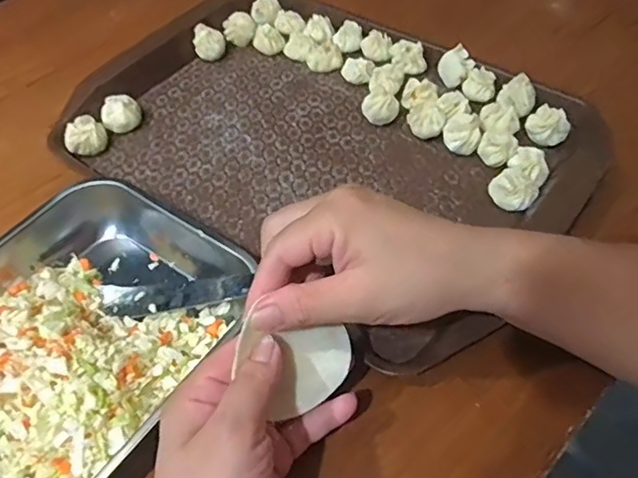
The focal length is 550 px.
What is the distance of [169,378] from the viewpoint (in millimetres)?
334

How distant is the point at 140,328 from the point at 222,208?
11.7cm

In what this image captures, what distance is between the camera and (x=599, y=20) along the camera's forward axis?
61.0cm

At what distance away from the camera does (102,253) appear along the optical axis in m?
0.42

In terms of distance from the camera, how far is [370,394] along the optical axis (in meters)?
0.33

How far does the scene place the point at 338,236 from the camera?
0.26 m

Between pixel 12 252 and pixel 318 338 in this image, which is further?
pixel 12 252

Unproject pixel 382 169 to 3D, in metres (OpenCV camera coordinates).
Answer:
(0.052, -0.056, 0.442)

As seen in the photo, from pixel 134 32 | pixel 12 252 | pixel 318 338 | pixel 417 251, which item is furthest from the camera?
pixel 134 32

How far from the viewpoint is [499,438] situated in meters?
0.31

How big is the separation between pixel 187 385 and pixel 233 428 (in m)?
0.04

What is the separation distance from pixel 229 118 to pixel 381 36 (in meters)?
0.17

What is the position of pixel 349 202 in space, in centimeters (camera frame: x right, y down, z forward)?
(1.5, -1.7, 26.0)

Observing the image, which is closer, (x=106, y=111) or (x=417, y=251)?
(x=417, y=251)

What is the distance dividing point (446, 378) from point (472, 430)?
0.03 metres

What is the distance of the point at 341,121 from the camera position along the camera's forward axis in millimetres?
481

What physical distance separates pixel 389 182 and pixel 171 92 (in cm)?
23.9

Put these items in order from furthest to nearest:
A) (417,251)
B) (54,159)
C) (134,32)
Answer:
(134,32)
(54,159)
(417,251)

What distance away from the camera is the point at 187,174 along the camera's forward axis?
0.46 meters

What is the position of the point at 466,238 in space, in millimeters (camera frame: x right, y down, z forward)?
(72, 0, 267)

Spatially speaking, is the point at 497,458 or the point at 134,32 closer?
the point at 497,458

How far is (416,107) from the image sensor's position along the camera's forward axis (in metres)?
0.47

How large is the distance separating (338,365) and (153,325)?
13.5cm
